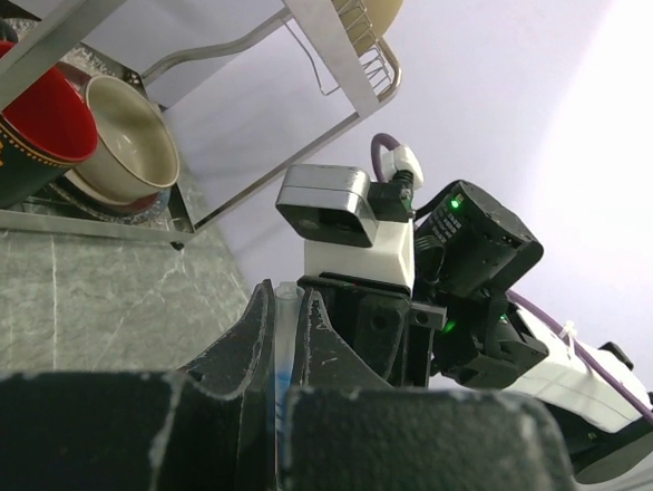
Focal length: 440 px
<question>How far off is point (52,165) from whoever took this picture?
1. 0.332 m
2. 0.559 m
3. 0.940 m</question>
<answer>1.</answer>
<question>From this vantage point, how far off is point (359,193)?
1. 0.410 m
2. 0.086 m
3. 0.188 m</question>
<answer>3.</answer>
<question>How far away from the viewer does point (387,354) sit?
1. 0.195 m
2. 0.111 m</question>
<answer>1.</answer>
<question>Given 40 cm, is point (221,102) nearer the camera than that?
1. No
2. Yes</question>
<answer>1.</answer>
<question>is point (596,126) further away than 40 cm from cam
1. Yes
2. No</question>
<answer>1.</answer>
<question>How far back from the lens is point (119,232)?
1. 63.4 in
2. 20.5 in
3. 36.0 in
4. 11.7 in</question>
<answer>2.</answer>
